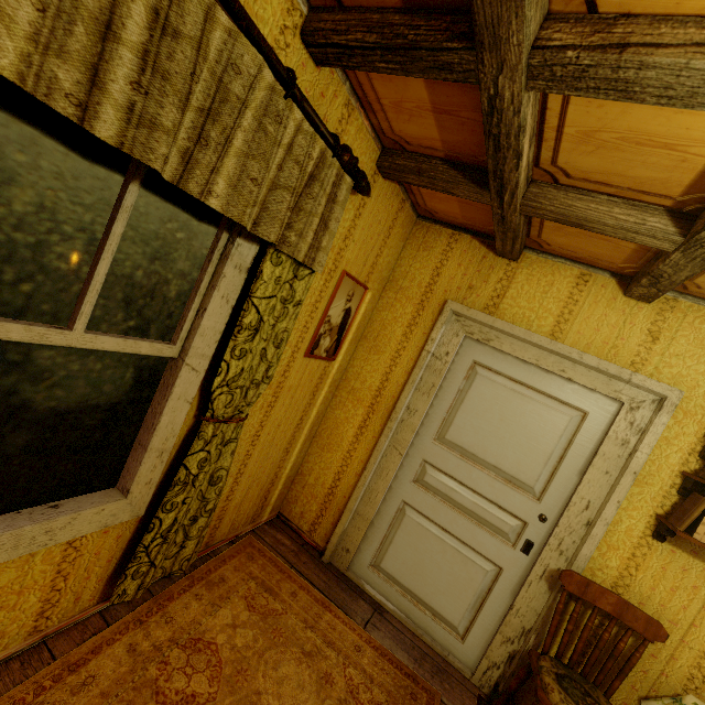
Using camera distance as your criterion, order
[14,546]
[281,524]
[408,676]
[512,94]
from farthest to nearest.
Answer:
[281,524], [408,676], [14,546], [512,94]

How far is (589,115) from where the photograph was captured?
4.11 feet

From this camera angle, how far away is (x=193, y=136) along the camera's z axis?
1.06 meters

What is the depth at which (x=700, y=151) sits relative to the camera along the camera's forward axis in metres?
1.19

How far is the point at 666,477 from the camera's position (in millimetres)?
2123

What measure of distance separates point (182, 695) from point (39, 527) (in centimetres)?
104

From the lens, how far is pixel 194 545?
6.71 ft

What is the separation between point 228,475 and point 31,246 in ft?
5.43

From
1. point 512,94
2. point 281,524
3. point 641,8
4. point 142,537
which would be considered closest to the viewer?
point 641,8

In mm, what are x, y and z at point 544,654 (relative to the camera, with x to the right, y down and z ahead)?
(1147, 1804, 2104)

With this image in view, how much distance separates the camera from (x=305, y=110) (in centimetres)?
138

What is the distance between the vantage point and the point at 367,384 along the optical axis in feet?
9.73

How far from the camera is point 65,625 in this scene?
167 cm

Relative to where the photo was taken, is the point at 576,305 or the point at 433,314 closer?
the point at 576,305

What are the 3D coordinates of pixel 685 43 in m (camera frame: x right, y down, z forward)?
(0.81, -0.75, 0.85)

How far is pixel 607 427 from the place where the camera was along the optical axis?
2.31 metres

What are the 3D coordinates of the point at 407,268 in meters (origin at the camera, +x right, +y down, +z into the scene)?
(0.45, -0.70, 2.93)

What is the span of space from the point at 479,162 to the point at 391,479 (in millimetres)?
2254

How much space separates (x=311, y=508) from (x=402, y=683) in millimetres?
1307

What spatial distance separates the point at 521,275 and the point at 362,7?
1899mm

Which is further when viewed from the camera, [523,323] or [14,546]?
[523,323]

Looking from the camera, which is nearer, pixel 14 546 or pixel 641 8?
pixel 641 8

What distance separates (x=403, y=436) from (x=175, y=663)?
6.14ft
